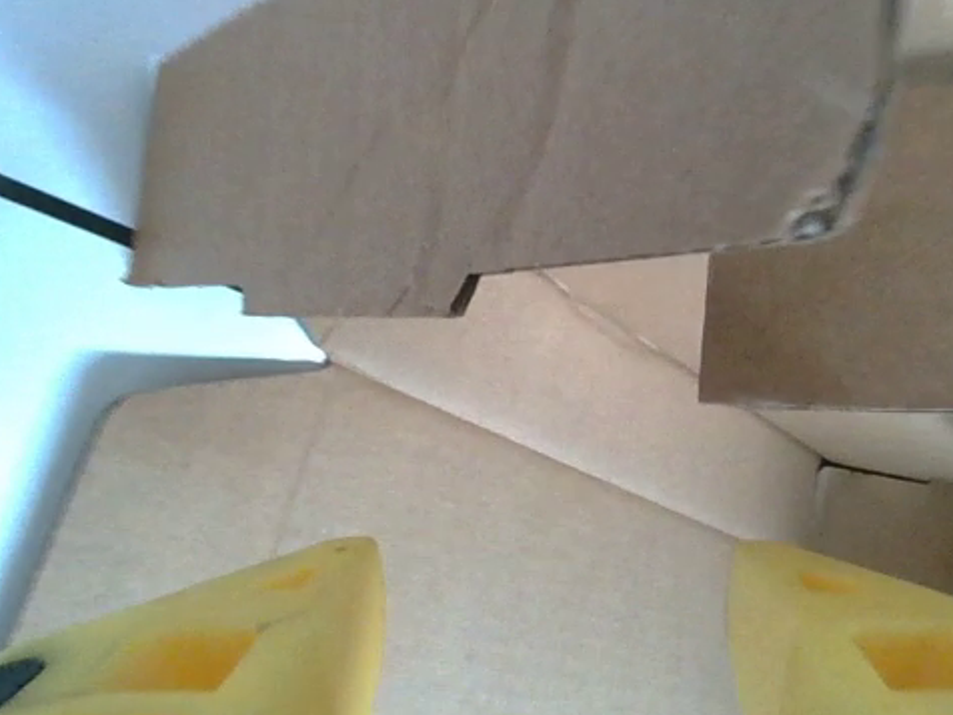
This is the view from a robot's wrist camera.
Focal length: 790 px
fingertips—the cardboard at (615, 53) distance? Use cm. 6.0 cm
